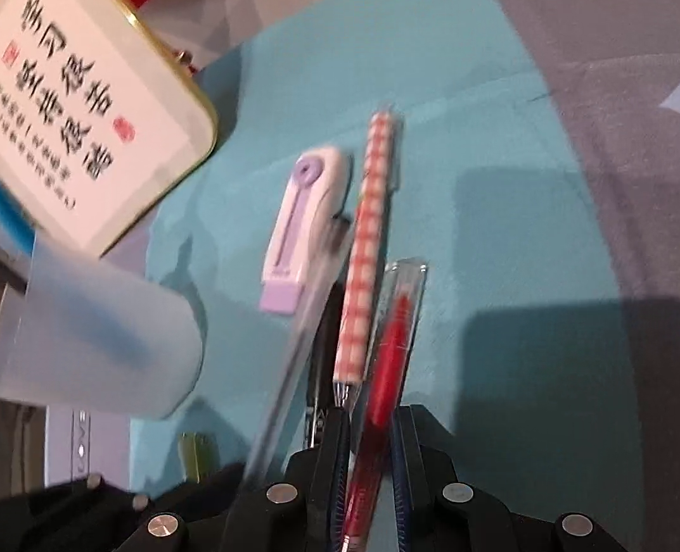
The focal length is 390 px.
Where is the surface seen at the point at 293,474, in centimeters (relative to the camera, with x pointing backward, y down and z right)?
(-8.4, 4.7, -1.2)

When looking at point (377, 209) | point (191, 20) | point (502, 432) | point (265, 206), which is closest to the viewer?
point (502, 432)

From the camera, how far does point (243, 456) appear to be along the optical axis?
0.149 m

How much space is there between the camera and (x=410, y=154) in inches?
6.27

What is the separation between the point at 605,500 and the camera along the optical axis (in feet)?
0.259

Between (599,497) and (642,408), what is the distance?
2.9 centimetres

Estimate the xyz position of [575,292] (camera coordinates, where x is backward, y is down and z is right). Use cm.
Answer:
(-10.7, 0.4, 7.4)

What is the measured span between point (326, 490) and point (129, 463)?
0.179 meters

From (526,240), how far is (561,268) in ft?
0.052

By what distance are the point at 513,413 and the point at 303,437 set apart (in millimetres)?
78

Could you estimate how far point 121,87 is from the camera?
0.682 ft

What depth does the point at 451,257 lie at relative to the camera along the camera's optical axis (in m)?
0.134

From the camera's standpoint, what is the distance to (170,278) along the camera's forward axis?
0.219 m

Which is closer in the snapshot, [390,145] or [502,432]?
[502,432]

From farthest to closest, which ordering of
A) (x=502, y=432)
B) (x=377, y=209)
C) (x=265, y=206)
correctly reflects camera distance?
1. (x=265, y=206)
2. (x=377, y=209)
3. (x=502, y=432)

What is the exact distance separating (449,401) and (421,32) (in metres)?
0.196

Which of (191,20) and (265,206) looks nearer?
(265,206)

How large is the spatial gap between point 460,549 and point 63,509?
0.149 metres

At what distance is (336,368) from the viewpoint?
0.427ft

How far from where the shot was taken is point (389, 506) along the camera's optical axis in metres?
0.112

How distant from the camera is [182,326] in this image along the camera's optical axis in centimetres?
17.8

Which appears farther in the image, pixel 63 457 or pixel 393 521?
pixel 63 457

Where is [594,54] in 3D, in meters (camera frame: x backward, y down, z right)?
(-0.130, -0.106, 0.112)
